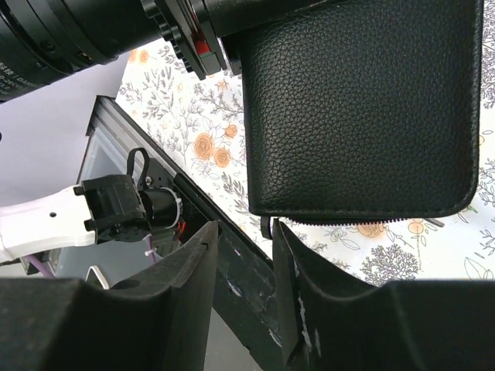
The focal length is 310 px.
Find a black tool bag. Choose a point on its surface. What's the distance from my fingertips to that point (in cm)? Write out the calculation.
Where the fingertips would meet: pixel (244, 228), depth ≈ 14.9 cm
Black tool bag: pixel (361, 89), depth ≈ 12.2 cm
Forward = object depth − fingertip depth = 12.2 − 14.9 = -2.7 cm
Right of the fingertips ≈ 4.7 cm
Down from the fingertips ≈ -5.9 cm
Distance = √(forward² + right² + down²) = √((-2.7)² + 4.7² + (-5.9)²) = 8.0 cm
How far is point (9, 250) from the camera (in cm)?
31.5
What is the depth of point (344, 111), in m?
0.125
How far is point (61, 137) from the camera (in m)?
0.619
